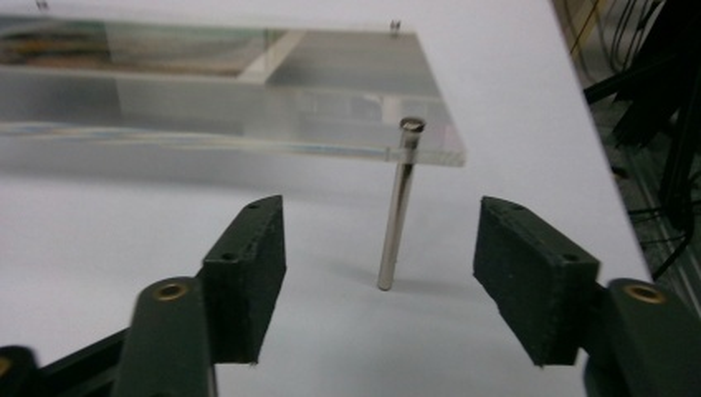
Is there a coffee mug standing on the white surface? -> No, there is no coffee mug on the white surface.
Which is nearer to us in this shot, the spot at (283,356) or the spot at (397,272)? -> the spot at (283,356)
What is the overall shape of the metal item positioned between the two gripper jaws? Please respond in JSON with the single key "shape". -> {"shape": "cylinder"}
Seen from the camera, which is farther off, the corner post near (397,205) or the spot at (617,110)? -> the spot at (617,110)
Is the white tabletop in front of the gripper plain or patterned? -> Plain, without a pattern
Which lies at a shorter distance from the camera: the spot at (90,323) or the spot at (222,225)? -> the spot at (90,323)
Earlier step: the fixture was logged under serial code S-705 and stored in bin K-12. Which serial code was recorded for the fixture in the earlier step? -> The fixture was recorded under serial code S-705.
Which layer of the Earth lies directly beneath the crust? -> The mantle lies directly beneath the Earth's crust.
